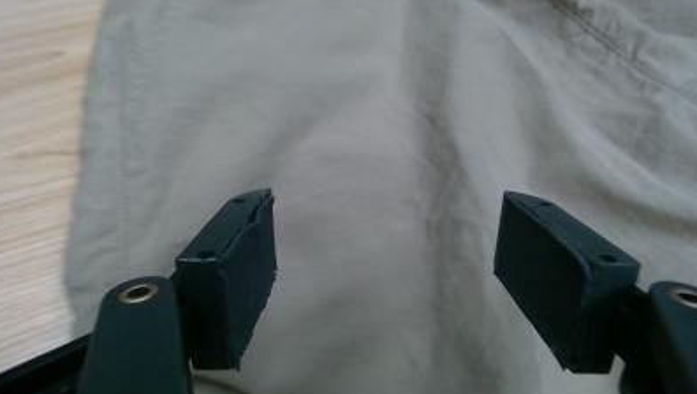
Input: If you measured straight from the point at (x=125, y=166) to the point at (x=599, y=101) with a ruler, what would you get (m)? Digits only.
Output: 0.225
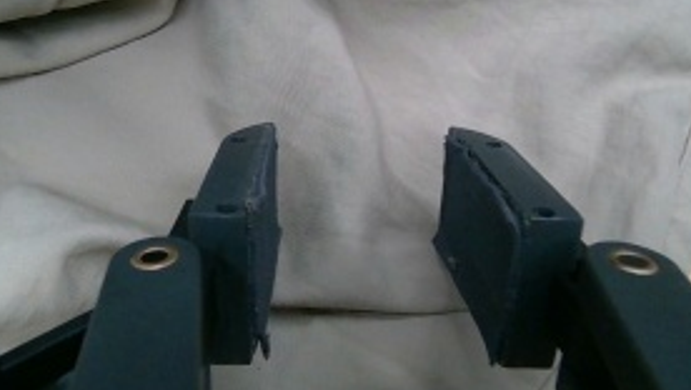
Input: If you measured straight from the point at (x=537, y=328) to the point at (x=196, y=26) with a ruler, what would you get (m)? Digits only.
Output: 0.103
